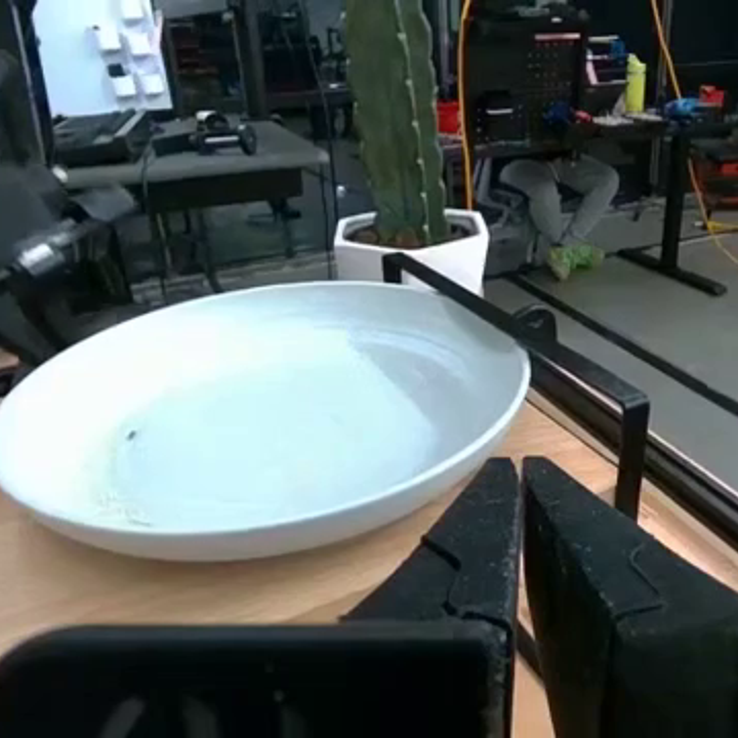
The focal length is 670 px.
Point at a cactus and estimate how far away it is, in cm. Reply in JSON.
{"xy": [388, 31], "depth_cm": 48.5}
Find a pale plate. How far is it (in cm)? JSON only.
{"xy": [273, 413], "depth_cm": 27.6}
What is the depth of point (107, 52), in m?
2.539
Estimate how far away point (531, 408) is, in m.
0.273
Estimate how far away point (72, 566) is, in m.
0.201
